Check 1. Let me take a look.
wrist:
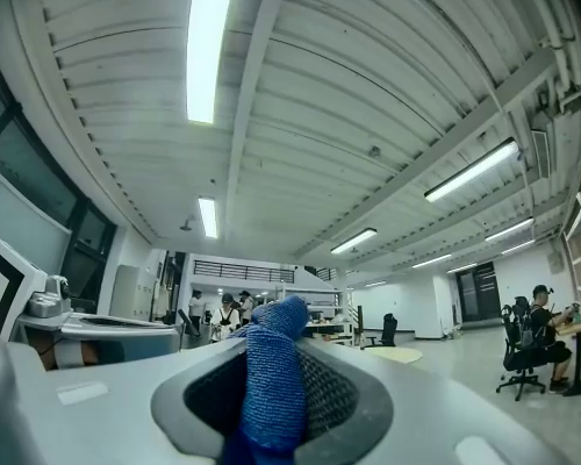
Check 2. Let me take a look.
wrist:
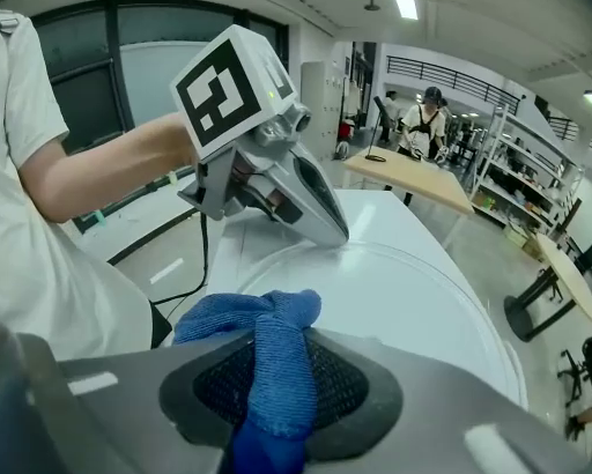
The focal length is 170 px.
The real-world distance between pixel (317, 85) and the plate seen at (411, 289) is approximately 3.23 m.
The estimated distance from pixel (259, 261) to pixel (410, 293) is 0.16 m.
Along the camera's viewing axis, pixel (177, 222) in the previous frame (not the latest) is 2.99 m out.
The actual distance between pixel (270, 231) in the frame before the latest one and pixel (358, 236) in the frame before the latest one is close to 1.67 m.
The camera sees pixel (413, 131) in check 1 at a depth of 1.44 m.
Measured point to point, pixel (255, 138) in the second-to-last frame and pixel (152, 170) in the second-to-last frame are 1.38 m apart.
